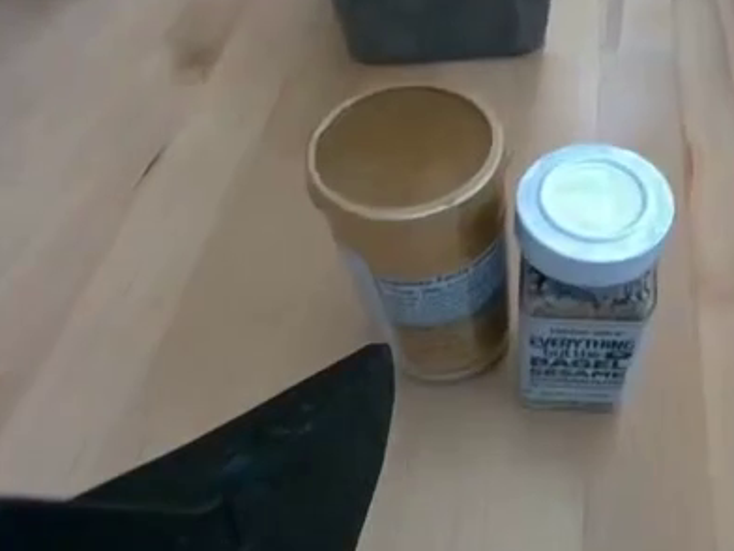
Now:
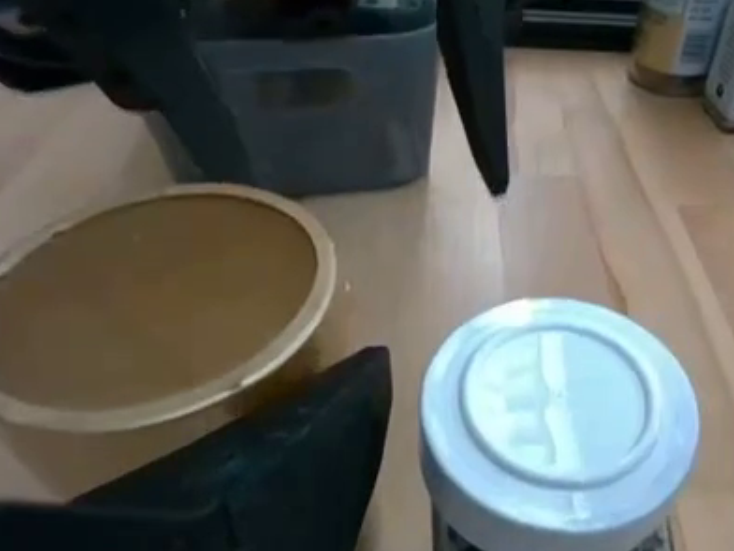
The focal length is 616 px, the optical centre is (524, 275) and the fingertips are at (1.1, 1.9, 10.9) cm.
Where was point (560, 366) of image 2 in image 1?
[599, 182]
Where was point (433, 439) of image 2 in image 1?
[521, 212]
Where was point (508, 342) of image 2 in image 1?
[572, 166]
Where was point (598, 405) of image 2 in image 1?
[615, 203]
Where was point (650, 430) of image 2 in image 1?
[642, 219]
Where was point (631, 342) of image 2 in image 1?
[643, 173]
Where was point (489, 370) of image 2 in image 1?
[557, 180]
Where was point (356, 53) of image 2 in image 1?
out of view
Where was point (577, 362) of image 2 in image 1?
[609, 181]
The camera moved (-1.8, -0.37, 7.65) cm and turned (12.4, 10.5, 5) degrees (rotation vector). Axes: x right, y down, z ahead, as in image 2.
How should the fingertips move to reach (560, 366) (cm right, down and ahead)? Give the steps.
Match in image 1: (599, 182)
Lens distortion: small
Corrected for the turn = (599, 182) rotated by (-12.4, -10.5, -5) degrees = (483, 315)
Shift in x = 483 - 560 = -77 px
Pixels from centre = 483 - 524 = -41 px
Depth = (focal length * move right - pixels from centre * move ahead) / shift = (616 * (-1.8) - (-41) * 7.65) / (-77) = (-1108.8 - (-313.65)) / (-77) = -795.15 / (-77) = 10.3 cm
Right of the camera = (x - centre x) * depth / focal length = (560 - 524) * 10.3 / 616 = 0.6 cm
Down from the camera = (y - centre y) * depth / focal length = (366 - 275) * 10.3 / 616 = 1.5 cm
Offset = (right, down, depth) - fingertips = (0.6, 1.5, 10.3) - (1.1, 1.9, 10.9) = (-0.5, -0.4, -0.6) cm
Between the fingers? yes
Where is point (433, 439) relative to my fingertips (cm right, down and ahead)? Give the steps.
Match in image 1: (521, 212)
Lens distortion: small
Corrected for the turn = (521, 212) rotated by (-12.4, -10.5, -5) degrees = (407, 352)
Shift in y = 352 - 439 = -87 px
Pixels from centre = 352 - 275 = 77 px
Depth = (focal length * move down - pixels from centre * move ahead) / shift = (616 * (-0.37) - 77 * 7.65) / (-87) = (-227.92 - 589.05) / (-87) = -816.97 / (-87) = 9.4 cm
Right of the camera = (x - centre x) * depth / focal length = (433 - 524) * 9.4 / 616 = -1.4 cm
Down from the camera = (y - centre y) * depth / focal length = (439 - 275) * 9.4 / 616 = 2.5 cm
Offset = (right, down, depth) - fingertips = (-1.4, 2.5, 9.4) - (1.1, 1.9, 10.9) = (-2.5, 0.6, -1.5) cm
Between the fingers? maybe
